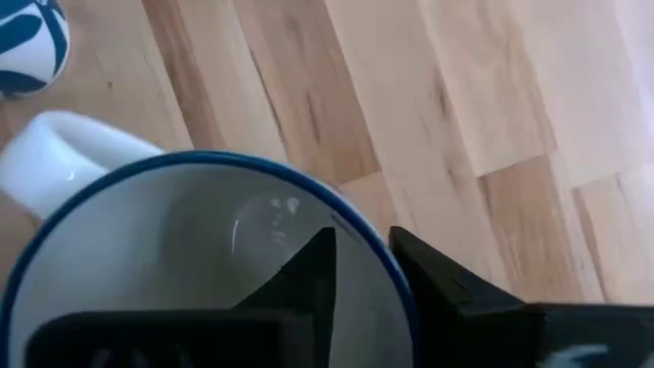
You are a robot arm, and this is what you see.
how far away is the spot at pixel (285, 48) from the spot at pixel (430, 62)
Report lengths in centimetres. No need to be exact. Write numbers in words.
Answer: Seven centimetres
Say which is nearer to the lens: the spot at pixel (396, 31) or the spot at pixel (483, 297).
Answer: The spot at pixel (483, 297)
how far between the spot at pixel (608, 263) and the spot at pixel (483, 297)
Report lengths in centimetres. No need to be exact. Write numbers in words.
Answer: Sixteen centimetres
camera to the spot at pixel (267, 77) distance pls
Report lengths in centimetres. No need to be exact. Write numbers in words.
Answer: Seventeen centimetres
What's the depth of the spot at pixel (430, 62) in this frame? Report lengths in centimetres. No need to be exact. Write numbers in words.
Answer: Seventeen centimetres
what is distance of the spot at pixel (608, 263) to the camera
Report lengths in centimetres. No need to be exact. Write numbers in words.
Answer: Seventeen centimetres
